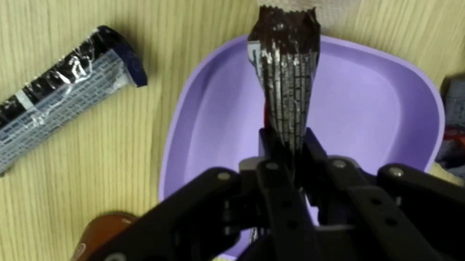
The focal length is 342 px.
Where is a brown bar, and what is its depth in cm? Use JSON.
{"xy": [289, 76], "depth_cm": 14.1}
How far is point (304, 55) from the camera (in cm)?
13.8
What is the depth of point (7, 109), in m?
0.226
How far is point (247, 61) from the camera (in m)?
0.236
